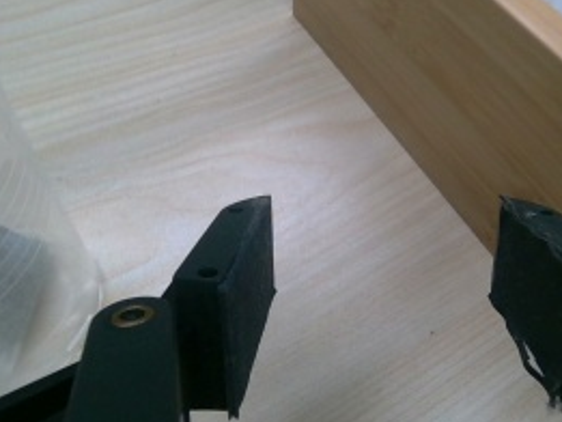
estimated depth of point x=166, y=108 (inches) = 7.6
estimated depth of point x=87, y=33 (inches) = 8.5
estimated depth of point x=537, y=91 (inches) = 4.4
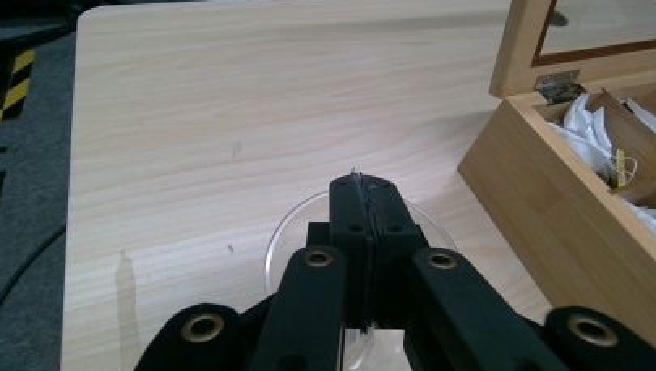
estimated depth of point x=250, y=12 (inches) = 15.1
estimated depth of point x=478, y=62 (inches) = 14.9
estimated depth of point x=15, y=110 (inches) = 42.3
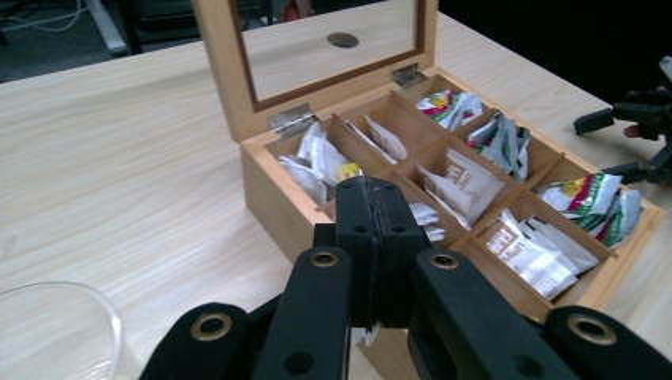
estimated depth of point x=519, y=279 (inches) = 8.1
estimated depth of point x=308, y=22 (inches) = 10.7
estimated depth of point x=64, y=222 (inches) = 10.7
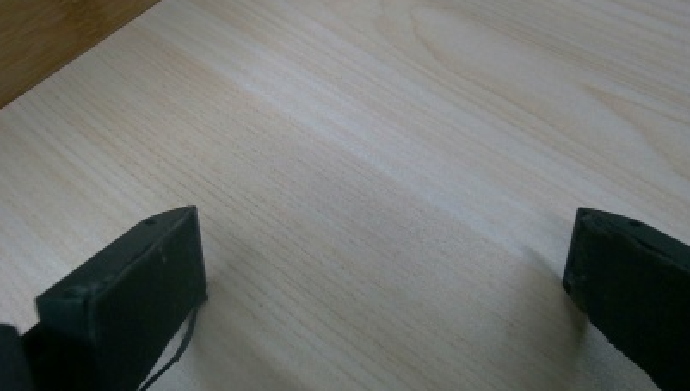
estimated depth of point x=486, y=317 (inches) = 4.3
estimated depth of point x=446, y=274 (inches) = 4.6
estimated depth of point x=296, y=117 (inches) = 5.7
